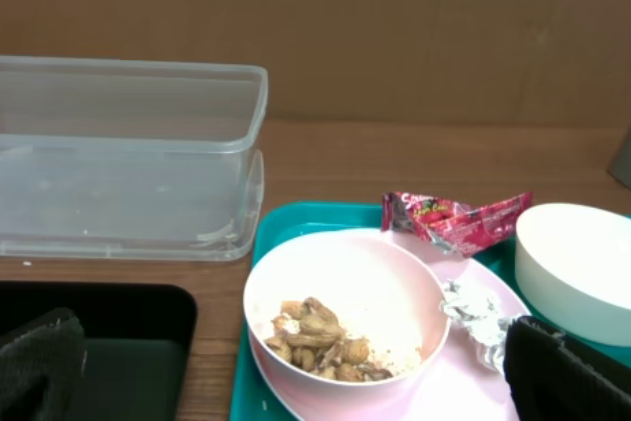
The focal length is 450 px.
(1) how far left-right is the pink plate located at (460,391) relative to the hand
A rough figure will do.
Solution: 10 centimeters right.
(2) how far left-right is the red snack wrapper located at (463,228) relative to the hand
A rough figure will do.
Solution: 14 centimeters right.
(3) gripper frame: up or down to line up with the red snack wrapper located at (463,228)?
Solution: Down.
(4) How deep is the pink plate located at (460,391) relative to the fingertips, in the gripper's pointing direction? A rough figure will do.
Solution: Approximately 11 centimeters.
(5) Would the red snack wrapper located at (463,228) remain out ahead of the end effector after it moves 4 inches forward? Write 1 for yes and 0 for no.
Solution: 1
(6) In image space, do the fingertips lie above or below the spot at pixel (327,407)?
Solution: Above.
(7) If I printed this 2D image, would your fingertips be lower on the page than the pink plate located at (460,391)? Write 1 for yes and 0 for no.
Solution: 0.
